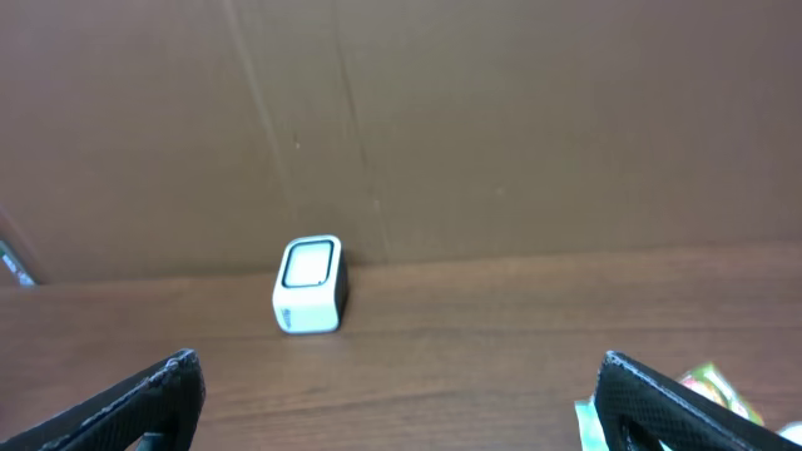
Query: Lining up with the green packet at (703, 380) — what's the left/right and up/down move for the gripper?
Result: Right 26.0 cm, down 19.3 cm.
Query: The green packet at (703, 380): still ahead of the fingertips after they advance 44 cm in the direction they face?
Result: No.
